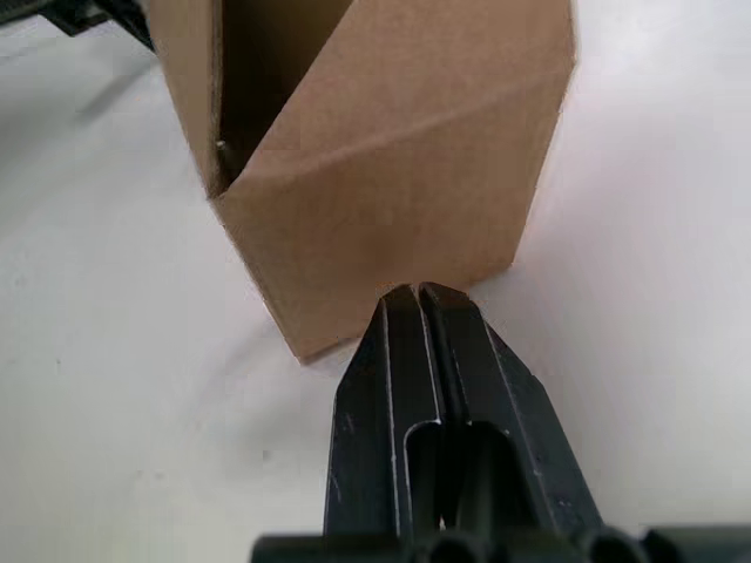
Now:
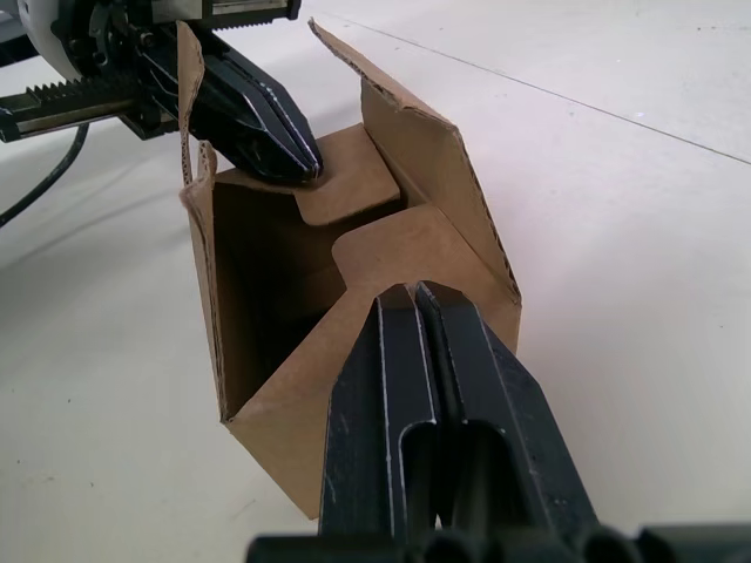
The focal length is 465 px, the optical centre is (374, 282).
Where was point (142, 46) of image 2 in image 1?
out of view
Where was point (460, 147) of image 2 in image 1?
out of view
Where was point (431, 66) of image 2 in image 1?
out of view
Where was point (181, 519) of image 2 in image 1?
[168, 415]
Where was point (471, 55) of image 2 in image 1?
out of view
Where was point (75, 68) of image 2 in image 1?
out of view
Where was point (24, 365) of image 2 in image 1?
out of view
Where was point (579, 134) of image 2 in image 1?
out of view
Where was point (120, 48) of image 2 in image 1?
out of view
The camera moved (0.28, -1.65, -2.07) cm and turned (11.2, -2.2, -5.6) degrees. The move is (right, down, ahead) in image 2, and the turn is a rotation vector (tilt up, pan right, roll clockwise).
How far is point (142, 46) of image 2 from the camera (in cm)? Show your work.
In image 1: out of view, so can't triangulate
Depth by eye ~ 15.2 cm
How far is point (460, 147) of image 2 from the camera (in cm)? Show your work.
In image 1: out of view, so can't triangulate
Depth by eye ~ 10.4 cm
